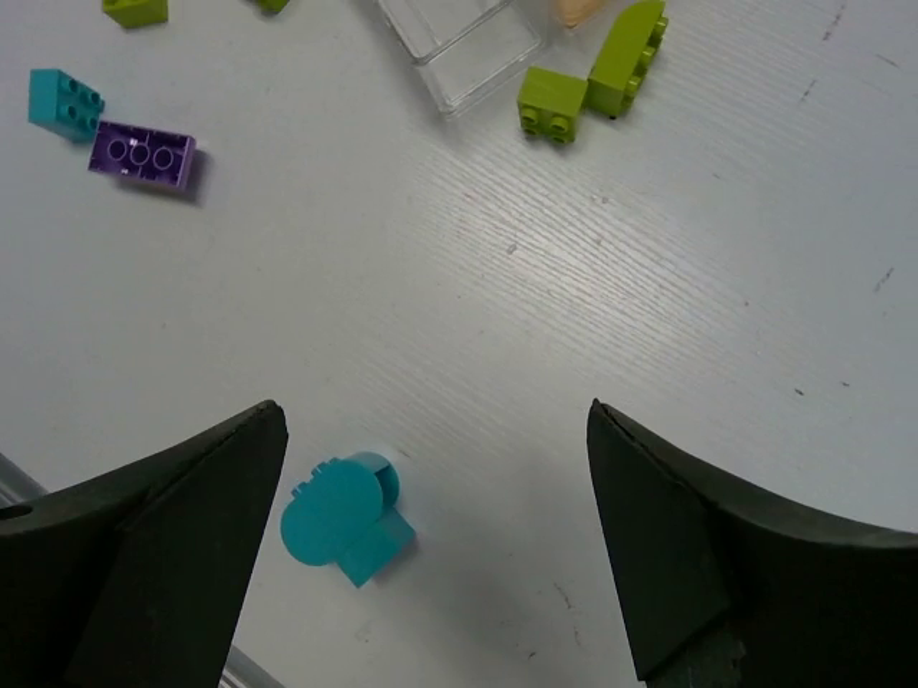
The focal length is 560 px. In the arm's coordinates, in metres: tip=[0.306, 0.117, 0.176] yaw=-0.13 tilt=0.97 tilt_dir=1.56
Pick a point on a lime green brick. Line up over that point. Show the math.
Lime green brick: pixel (633, 43)
Where the gripper would land: (498, 403)
Gap right in the picture ≈ 0.070 m
Gap up in the picture ≈ 0.177 m
Picture right, in the arm's axes = (cos(yaw), sin(yaw)) = (cos(-0.13), sin(-0.13)) = (0.992, -0.130)
Picture up, in the arm's axes = (-sin(yaw), cos(yaw)) = (0.130, 0.992)
Move = gap right × picture right + gap up × picture up = 0.070 × (0.992, -0.130) + 0.177 × (0.130, 0.992) = (0.092, 0.166) m
Goal = tip + move = (0.306, 0.117) + (0.092, 0.166) = (0.398, 0.283) m
Length of the move = √(0.092² + 0.166²) = 0.190 m
Already lined up (within 0.02 m)? 0.190 ≥ 0.02, so no
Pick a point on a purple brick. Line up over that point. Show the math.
Purple brick: pixel (135, 154)
Where the gripper would land: (498, 403)
Gap right in the picture ≈ -0.215 m
Gap up in the picture ≈ 0.146 m
Picture right, in the arm's axes = (cos(yaw), sin(yaw)) = (cos(-0.13), sin(-0.13)) = (0.992, -0.130)
Picture up, in the arm's axes = (-sin(yaw), cos(yaw)) = (0.130, 0.992)
Move = gap right × picture right + gap up × picture up = -0.215 × (0.992, -0.130) + 0.146 × (0.130, 0.992) = (-0.194, 0.173) m
Goal = tip + move = (0.306, 0.117) + (-0.194, 0.173) = (0.112, 0.290) m
Length of the move = √((-0.194)² + 0.173²) = 0.260 m
Already lined up (within 0.02 m)? 0.260 ≥ 0.02, so no
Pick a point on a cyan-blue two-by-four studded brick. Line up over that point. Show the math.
Cyan-blue two-by-four studded brick: pixel (65, 106)
Where the gripper would land: (498, 403)
Gap right in the picture ≈ -0.257 m
Gap up in the picture ≈ 0.175 m
Picture right, in the arm's axes = (cos(yaw), sin(yaw)) = (cos(-0.13), sin(-0.13)) = (0.992, -0.130)
Picture up, in the arm's axes = (-sin(yaw), cos(yaw)) = (0.130, 0.992)
Move = gap right × picture right + gap up × picture up = -0.257 × (0.992, -0.130) + 0.175 × (0.130, 0.992) = (-0.232, 0.207) m
Goal = tip + move = (0.306, 0.117) + (-0.232, 0.207) = (0.074, 0.324) m
Length of the move = √((-0.232)² + 0.207²) = 0.311 m
Already lined up (within 0.02 m)? 0.311 ≥ 0.02, so no
